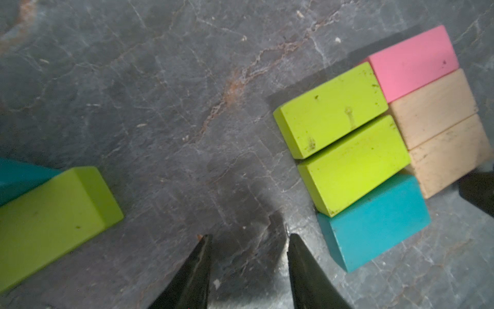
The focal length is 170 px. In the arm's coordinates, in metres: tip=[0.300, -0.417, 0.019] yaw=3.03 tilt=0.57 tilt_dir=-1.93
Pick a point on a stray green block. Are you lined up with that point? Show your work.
Stray green block: pixel (316, 118)
Spot straight below the gripper: (248, 243)
Error right in the image: about 0.035 m
Error up in the image: about 0.065 m
Image right, in the arm's axes = (cos(yaw), sin(yaw)) = (cos(3.03), sin(3.03)) = (-0.994, 0.111)
Image up, in the arm's axes = (-sin(yaw), cos(yaw)) = (-0.111, -0.994)
Move = error right * image right + error up * image up = 0.035 * (-0.994, 0.111) + 0.065 * (-0.111, -0.994) = (-0.042, -0.061) m
Goal = tip + move = (0.300, -0.417) + (-0.042, -0.061) = (0.258, -0.478) m
Length of the move = sqrt((-0.042)^2 + (-0.061)^2) = 0.074 m
Lined up (within 0.02 m)? 0.074 >= 0.02, so no
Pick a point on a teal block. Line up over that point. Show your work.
Teal block: pixel (390, 214)
Spot straight below the gripper: (248, 243)
Error right in the image: about 0.080 m
Error up in the image: about 0.016 m
Image right, in the arm's axes = (cos(yaw), sin(yaw)) = (cos(3.03), sin(3.03)) = (-0.994, 0.111)
Image up, in the arm's axes = (-sin(yaw), cos(yaw)) = (-0.111, -0.994)
Move = error right * image right + error up * image up = 0.080 * (-0.994, 0.111) + 0.016 * (-0.111, -0.994) = (-0.081, -0.007) m
Goal = tip + move = (0.300, -0.417) + (-0.081, -0.007) = (0.219, -0.424) m
Length of the move = sqrt((-0.081)^2 + (-0.007)^2) = 0.081 m
Lined up already (within 0.02 m)? 0.081 >= 0.02, so no
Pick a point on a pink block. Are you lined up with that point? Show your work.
Pink block: pixel (421, 59)
Spot straight below the gripper: (248, 243)
Error right in the image: about 0.106 m
Error up in the image: about 0.102 m
Image right, in the arm's axes = (cos(yaw), sin(yaw)) = (cos(3.03), sin(3.03)) = (-0.994, 0.111)
Image up, in the arm's axes = (-sin(yaw), cos(yaw)) = (-0.111, -0.994)
Move = error right * image right + error up * image up = 0.106 * (-0.994, 0.111) + 0.102 * (-0.111, -0.994) = (-0.117, -0.090) m
Goal = tip + move = (0.300, -0.417) + (-0.117, -0.090) = (0.183, -0.507) m
Length of the move = sqrt((-0.117)^2 + (-0.090)^2) = 0.148 m
Lined up (within 0.02 m)? 0.148 >= 0.02, so no
